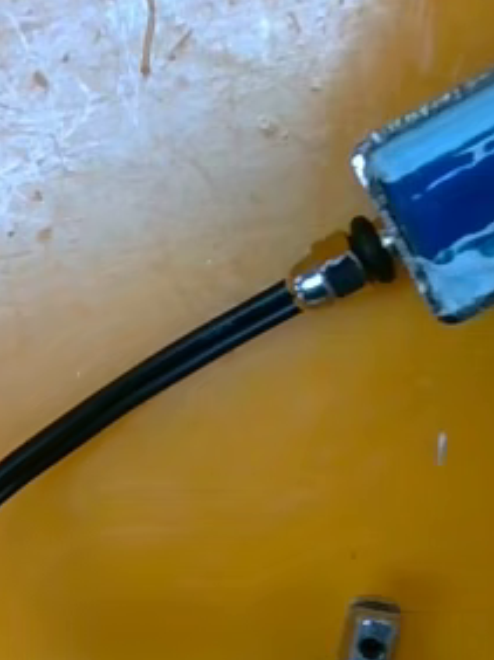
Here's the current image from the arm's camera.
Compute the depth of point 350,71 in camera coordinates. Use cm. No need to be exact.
8
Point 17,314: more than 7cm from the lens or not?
yes
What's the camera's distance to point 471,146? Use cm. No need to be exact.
7
